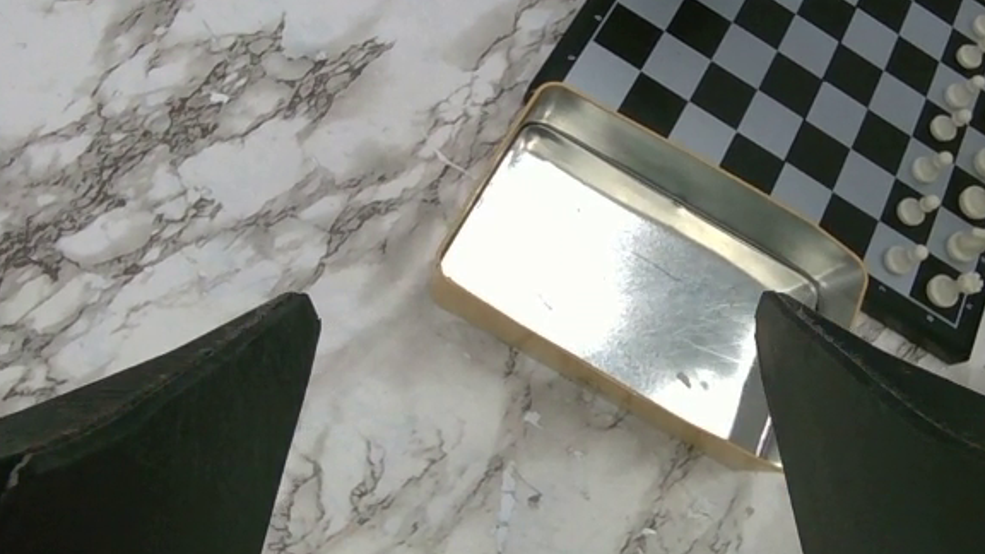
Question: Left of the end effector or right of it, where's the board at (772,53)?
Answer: Right, no doubt.

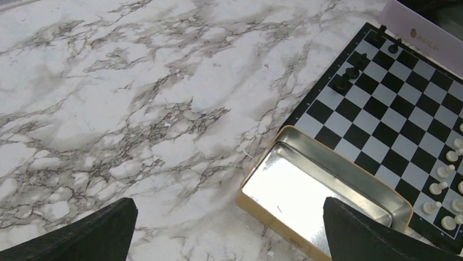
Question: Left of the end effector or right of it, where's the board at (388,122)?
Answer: Right, no doubt.

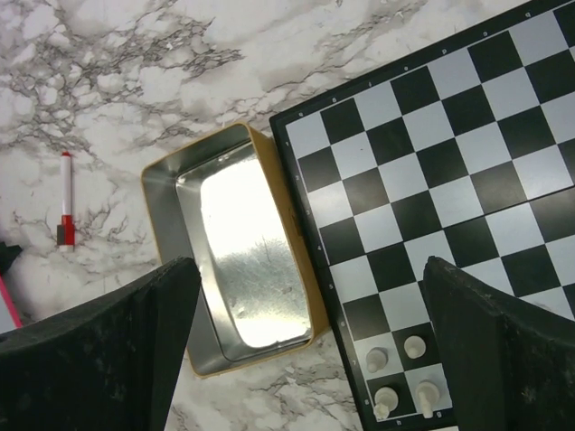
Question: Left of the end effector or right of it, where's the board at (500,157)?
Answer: Right, no doubt.

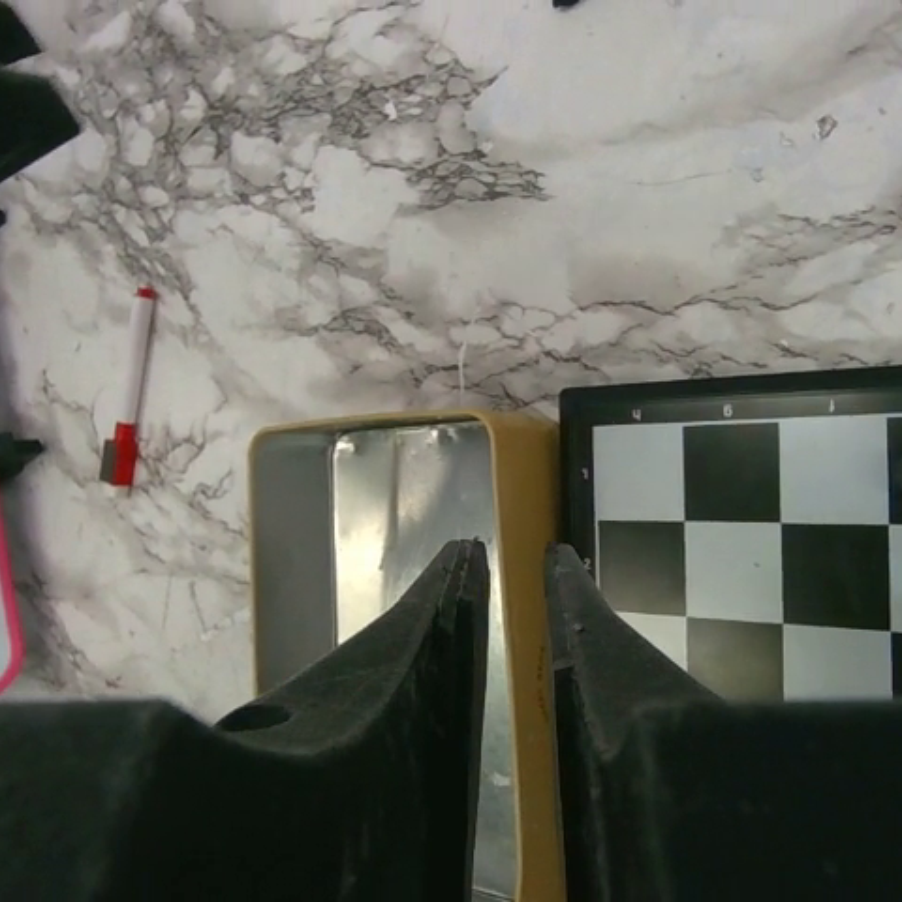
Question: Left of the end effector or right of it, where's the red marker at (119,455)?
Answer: Left, no doubt.

